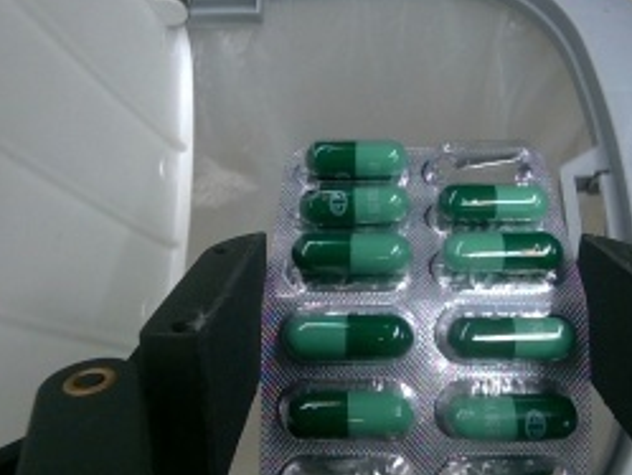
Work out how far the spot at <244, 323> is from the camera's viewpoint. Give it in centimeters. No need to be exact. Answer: 8 centimeters.
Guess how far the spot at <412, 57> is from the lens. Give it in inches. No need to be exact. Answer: 8 inches.
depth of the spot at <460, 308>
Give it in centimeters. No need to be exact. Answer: 9 centimeters.
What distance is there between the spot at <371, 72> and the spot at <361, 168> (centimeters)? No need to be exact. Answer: 11 centimeters.
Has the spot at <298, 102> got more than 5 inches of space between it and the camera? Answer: Yes.
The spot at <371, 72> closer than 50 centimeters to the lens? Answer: Yes.
